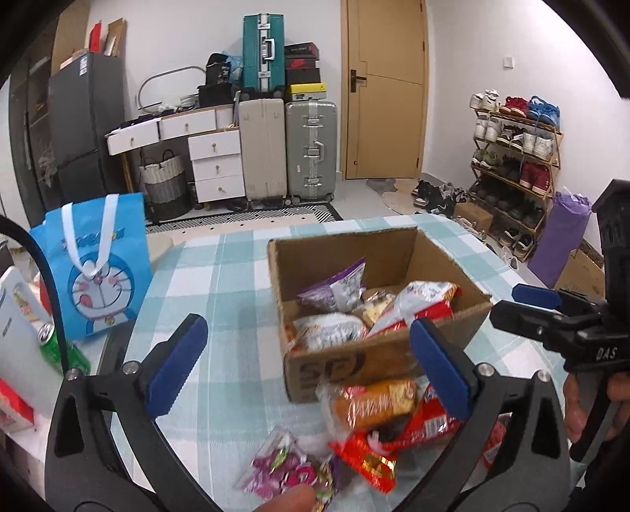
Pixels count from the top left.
Q1. What's the depth of the checked tablecloth seen at column 232, row 284 in this frame?
A1. 0.50 metres from the camera.

